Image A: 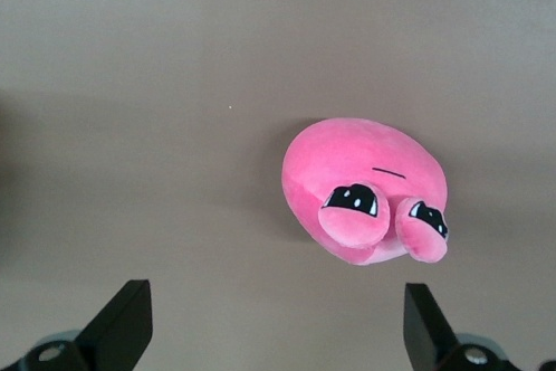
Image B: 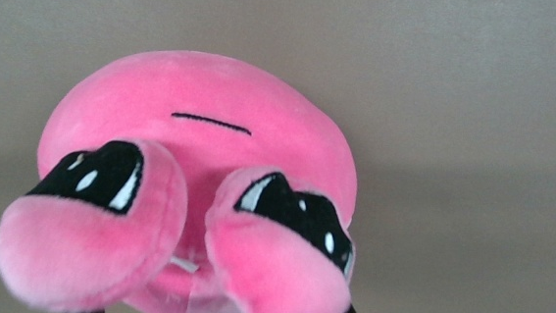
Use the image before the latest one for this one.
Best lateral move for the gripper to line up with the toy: right.
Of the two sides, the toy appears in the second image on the left.
